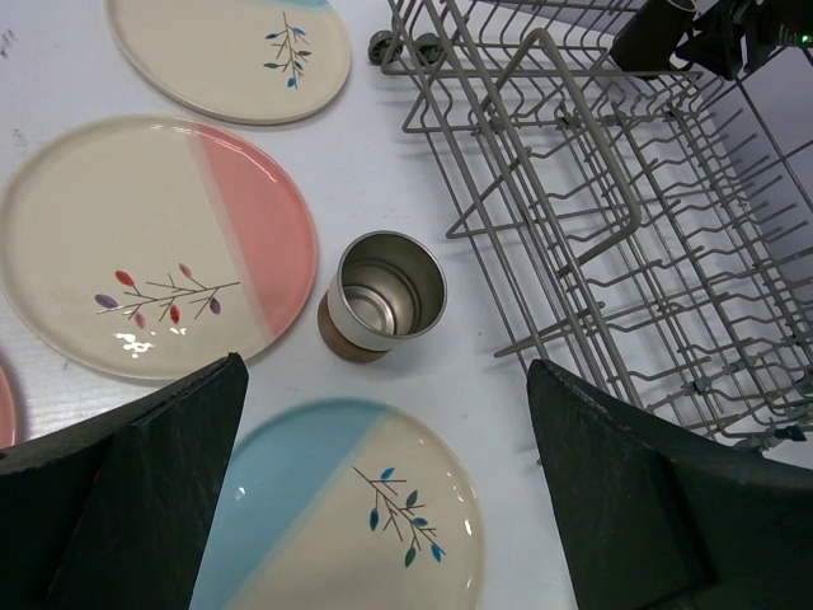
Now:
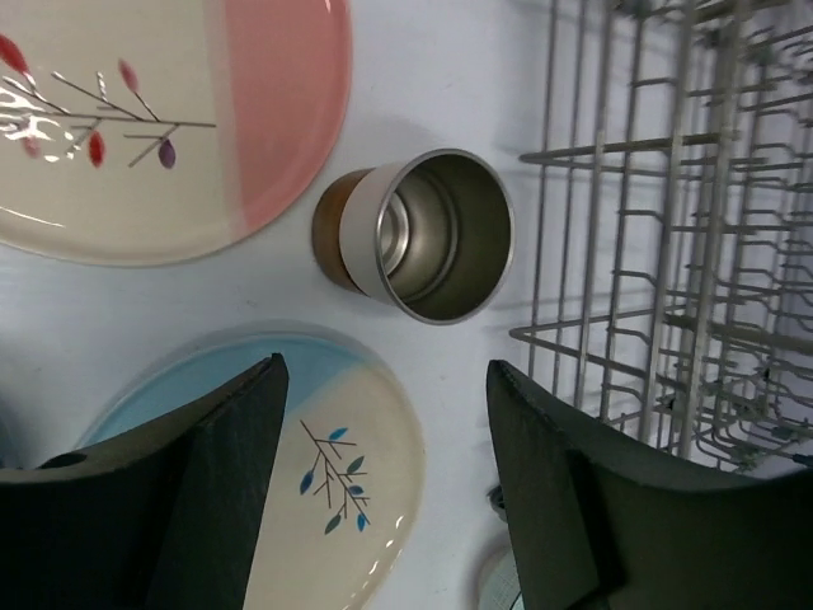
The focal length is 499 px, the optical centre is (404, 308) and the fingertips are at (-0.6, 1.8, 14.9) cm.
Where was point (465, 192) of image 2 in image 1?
[402, 261]
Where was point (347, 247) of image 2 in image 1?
[347, 332]
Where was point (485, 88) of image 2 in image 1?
[409, 210]
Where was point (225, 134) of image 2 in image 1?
[246, 284]
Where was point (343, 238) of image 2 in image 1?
[339, 327]
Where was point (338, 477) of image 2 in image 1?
[400, 511]
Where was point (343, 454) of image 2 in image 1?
[398, 490]
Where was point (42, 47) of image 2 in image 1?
[140, 270]
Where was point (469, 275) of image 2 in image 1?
[430, 306]
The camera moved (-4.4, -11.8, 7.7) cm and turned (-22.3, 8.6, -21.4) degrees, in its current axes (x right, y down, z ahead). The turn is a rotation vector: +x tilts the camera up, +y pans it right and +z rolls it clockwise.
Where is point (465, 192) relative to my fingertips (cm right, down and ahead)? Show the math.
Same point in image 1: (402, 261)
Lens distortion: small
Without the rotation = (402, 261) rotated by (22.3, -8.6, 21.4) degrees = (382, 37)
Shift in y = 37 - 192 = -155 px
Pixels from centre = 37 - 308 = -271 px
Depth = (focal length · move down - pixels from centre · move ahead) / shift = (499 · (-11.8) - (-271) · 7.7) / (-155) = (-5888.2 - (-2086.7)) / (-155) = -3801.5 / (-155) = 24.5 cm
Right of the camera = (x - centre x) · depth / focal length = (465 - 404) · 24.5 / 499 = 3.0 cm
Down from the camera = (y - centre y) · depth / focal length = (192 - 308) · 24.5 / 499 = -5.7 cm
Offset = (right, down, depth) - fingertips = (3.0, -5.7, 24.5) - (-0.6, 1.8, 14.9) = (3.6, -7.5, 9.6) cm
If I closed now, would that point be between the fingertips? no
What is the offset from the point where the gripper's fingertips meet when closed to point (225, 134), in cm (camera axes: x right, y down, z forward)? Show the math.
Same point in image 1: (246, 284)
Lens distortion: small
Without the rotation = (246, 284) rotated by (22.3, -8.6, 21.4) degrees = (197, -17)
Shift in y = -17 - 134 = -151 px
Pixels from centre = -17 - 308 = -325 px
Depth = (focal length · move down - pixels from centre · move ahead) / shift = (499 · (-11.8) - (-325) · 7.7) / (-151) = (-5888.2 - (-2502.5)) / (-151) = -3385.7 / (-151) = 22.4 cm
Right of the camera = (x - centre x) · depth / focal length = (225 - 404) · 22.4 / 499 = -8.0 cm
Down from the camera = (y - centre y) · depth / focal length = (134 - 308) · 22.4 / 499 = -7.8 cm
Offset = (right, down, depth) - fingertips = (-8.0, -7.8, 22.4) - (-0.6, 1.8, 14.9) = (-7.4, -9.6, 7.5) cm
If I closed now, would that point be between the fingertips? no
